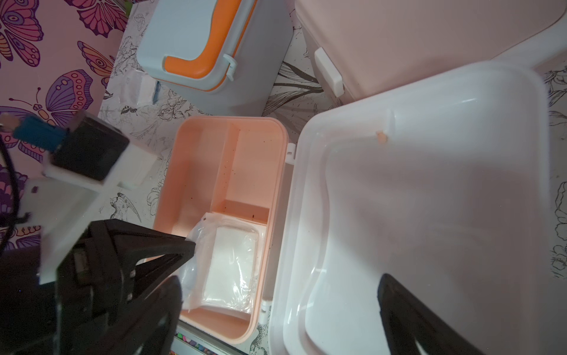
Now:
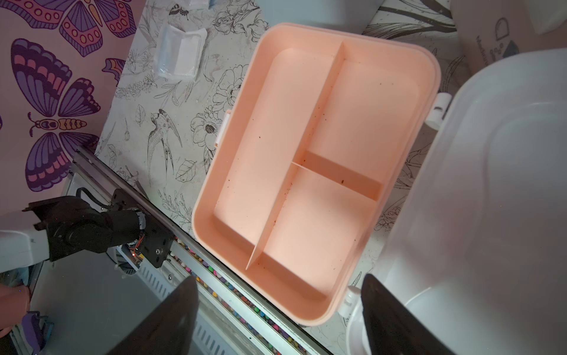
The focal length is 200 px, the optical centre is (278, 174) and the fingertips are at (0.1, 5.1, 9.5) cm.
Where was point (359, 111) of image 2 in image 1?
[254, 162]
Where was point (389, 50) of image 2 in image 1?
[258, 122]
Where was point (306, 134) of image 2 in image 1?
[219, 188]
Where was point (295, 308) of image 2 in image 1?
[227, 333]
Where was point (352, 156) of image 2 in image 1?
[253, 195]
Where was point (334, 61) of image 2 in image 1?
[229, 134]
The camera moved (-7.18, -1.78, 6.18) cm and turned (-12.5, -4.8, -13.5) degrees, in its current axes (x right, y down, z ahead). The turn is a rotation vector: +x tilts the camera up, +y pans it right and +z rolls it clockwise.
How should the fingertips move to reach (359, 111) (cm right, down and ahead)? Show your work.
Same point in image 1: (254, 162)
Lens distortion: small
Without the rotation = (254, 162) rotated by (12.5, 4.8, 13.5) degrees = (279, 114)
Parallax in x = 279 − 359 = -80 px
Pixels from centre = 279 − 278 = 1 px
Depth = (focal length × move right − pixels from centre × move ahead) / parallax = (200 × (-7.18) − 1 × 6.18) / (-80) = (-1436 − 6.18) / (-80) = -1442.18 / (-80) = 18.0 cm
Right of the camera ≈ 7.4 cm
Down from the camera ≈ -5.3 cm
From the fingertips = (right, down, depth) − fingertips = (7.4, -5.3, 18.0) − (0.1, 5.1, 9.5) = (7.3, -10.4, 8.5) cm
Would closing now pinch that exact spot? no
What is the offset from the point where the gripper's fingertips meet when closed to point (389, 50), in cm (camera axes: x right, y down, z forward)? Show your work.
Same point in image 1: (258, 122)
Lens distortion: small
Without the rotation = (258, 122) rotated by (12.5, 4.8, 13.5) degrees = (293, 71)
Parallax in x = 293 − 389 = -96 px
Pixels from centre = 293 − 278 = 15 px
Depth = (focal length × move right − pixels from centre × move ahead) / parallax = (200 × (-7.18) − 15 × 6.18) / (-96) = (-1436 − 92.7) / (-96) = -1528.7 / (-96) = 15.9 cm
Right of the camera ≈ 8.9 cm
Down from the camera ≈ -9.2 cm
From the fingertips = (right, down, depth) − fingertips = (8.9, -9.2, 15.9) − (0.1, 5.1, 9.5) = (8.8, -14.3, 6.4) cm
Would closing now pinch that exact spot? no
